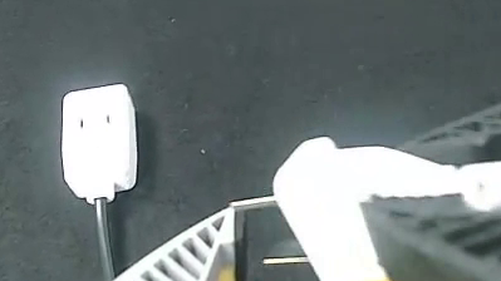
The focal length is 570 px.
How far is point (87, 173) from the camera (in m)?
0.257
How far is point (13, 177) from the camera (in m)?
0.278
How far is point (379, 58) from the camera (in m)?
0.317
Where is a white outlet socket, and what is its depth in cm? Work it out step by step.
Pixel: (98, 138)
Opposite edges: (65, 183), (136, 183)
Apparent size = 136 - 65 = 71 px
Actual size ≈ 3.1 cm
Distance = focal length × actual size / apparent size = 570 × 3.1 / 71 = 24.9 cm
